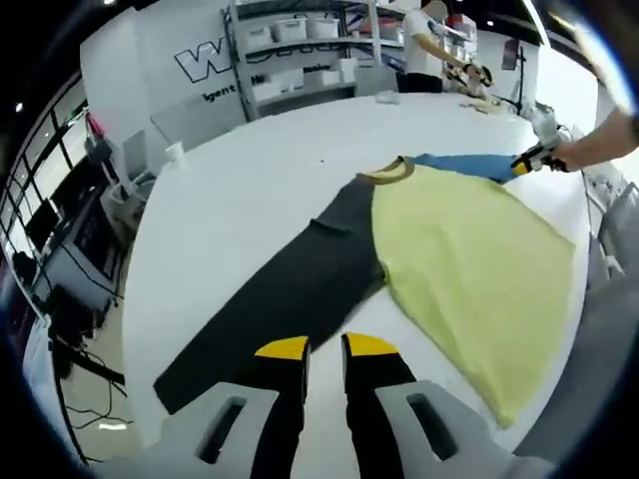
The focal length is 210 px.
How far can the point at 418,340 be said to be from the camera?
0.18m

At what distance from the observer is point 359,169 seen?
40.5 cm

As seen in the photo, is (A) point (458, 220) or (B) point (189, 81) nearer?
(A) point (458, 220)

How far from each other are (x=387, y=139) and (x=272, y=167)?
0.31m

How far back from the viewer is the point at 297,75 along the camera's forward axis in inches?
69.51

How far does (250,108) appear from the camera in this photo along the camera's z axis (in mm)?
1998

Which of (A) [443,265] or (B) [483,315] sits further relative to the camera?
(A) [443,265]

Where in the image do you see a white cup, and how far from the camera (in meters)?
[176, 153], 0.582 meters

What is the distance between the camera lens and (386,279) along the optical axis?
0.741ft

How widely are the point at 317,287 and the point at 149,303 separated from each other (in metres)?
0.28

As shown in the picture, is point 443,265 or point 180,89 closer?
point 443,265

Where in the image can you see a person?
[418, 41]

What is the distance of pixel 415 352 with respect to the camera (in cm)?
17.4

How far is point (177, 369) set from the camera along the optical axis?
173mm

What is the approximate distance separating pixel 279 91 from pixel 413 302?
210.4cm

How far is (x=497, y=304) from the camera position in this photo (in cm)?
18.1

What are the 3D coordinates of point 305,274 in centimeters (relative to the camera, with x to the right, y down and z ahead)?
(-2.2, 4.3, 24.9)

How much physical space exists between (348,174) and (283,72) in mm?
2096

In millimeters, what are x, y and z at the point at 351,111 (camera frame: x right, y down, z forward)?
(114, -512, 733)
